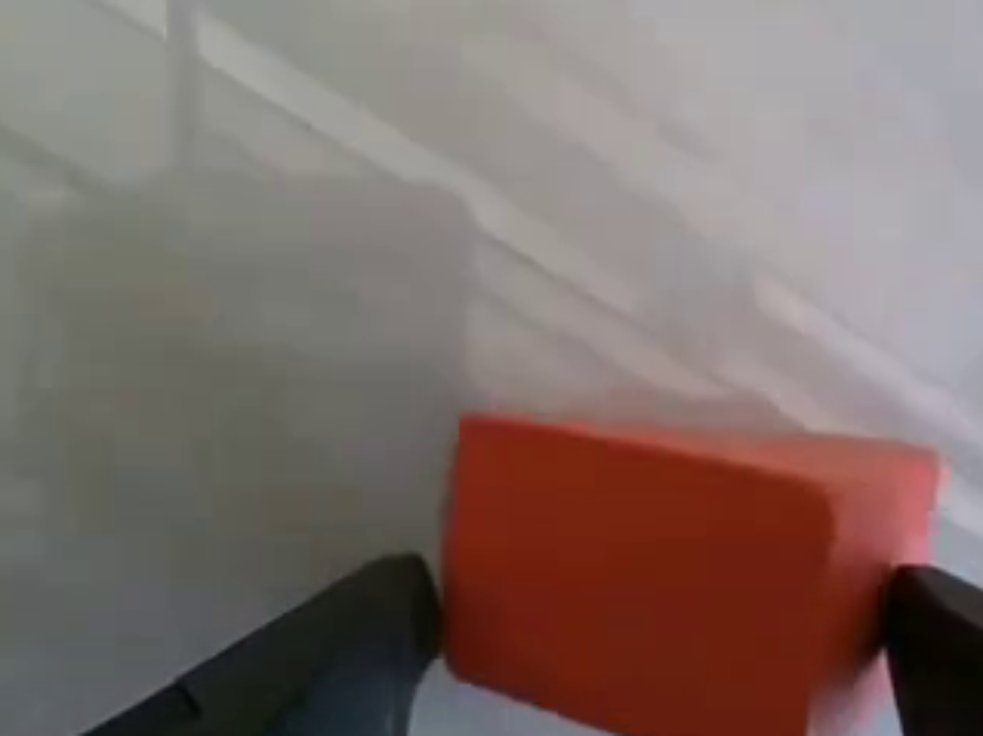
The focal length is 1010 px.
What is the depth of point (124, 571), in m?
0.109
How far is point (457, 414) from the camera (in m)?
0.115
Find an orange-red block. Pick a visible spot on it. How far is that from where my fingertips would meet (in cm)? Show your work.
Where the fingertips would meet: pixel (650, 616), depth ≈ 10.9 cm
Orange-red block: pixel (670, 629), depth ≈ 9.6 cm
Ahead = object depth - fingertip depth = 9.6 - 10.9 = -1.3 cm
Right of the fingertips ≈ 0.1 cm
Down from the fingertips ≈ -0.1 cm
Total distance = √(ahead² + right² + down²) = √((-1.3)² + 0.1² + (-0.1)²) = 1.3 cm
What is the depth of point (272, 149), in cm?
10.6
